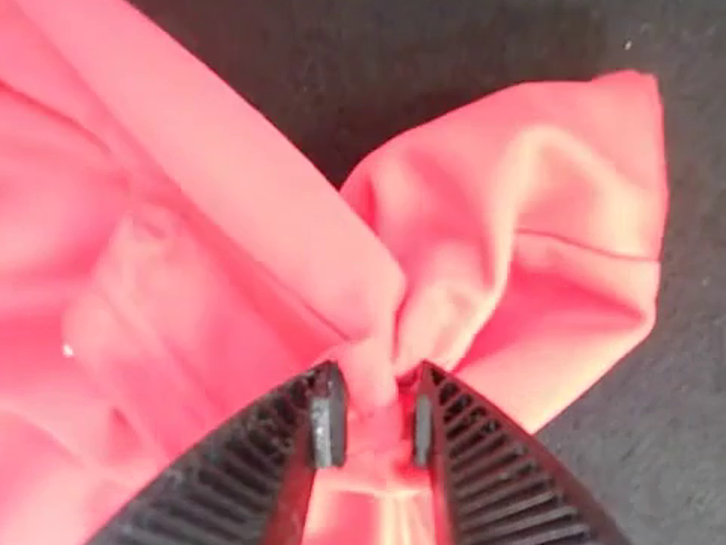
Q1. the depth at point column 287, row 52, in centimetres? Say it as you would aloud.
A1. fifteen centimetres

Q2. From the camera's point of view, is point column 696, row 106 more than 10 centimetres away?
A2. yes

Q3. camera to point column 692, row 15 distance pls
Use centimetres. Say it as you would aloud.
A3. fifteen centimetres

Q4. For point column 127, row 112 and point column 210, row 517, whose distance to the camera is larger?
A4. point column 127, row 112

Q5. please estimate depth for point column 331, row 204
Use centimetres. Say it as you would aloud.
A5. fourteen centimetres

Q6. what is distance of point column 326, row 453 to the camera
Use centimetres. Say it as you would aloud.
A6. twelve centimetres

